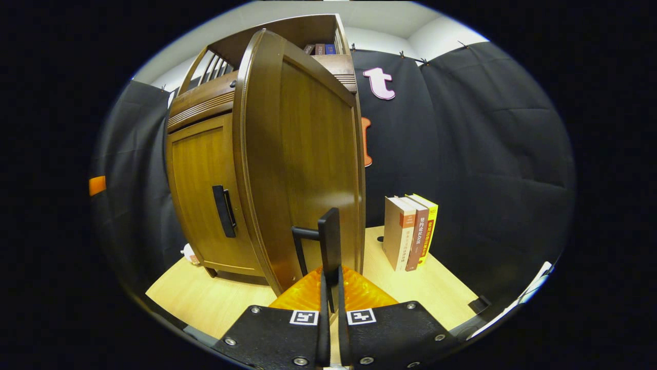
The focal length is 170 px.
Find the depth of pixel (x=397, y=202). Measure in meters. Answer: 0.551 m
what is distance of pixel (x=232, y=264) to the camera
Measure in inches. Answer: 16.0 in
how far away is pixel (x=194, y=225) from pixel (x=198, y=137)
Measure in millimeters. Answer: 291 mm
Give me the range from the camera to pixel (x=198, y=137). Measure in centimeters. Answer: 29.8 cm
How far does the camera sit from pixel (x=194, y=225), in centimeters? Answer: 36.6 cm
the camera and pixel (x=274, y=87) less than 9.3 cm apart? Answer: no
